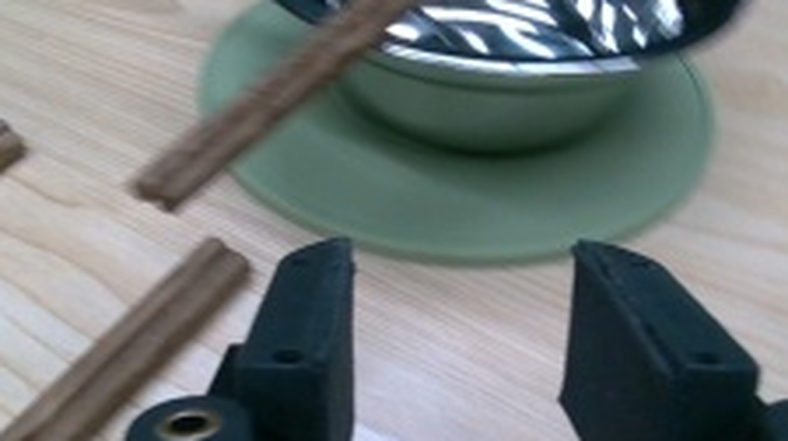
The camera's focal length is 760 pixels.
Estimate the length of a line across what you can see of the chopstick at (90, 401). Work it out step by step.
Actual size: about 1.3 cm
Endpoints: (64, 375), (106, 418)
Size in pixels = sqrt((106 - 64)^2 + (418 - 375)^2) = 60 px
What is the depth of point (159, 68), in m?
0.25
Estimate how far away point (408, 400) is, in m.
0.17
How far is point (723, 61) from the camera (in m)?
0.27
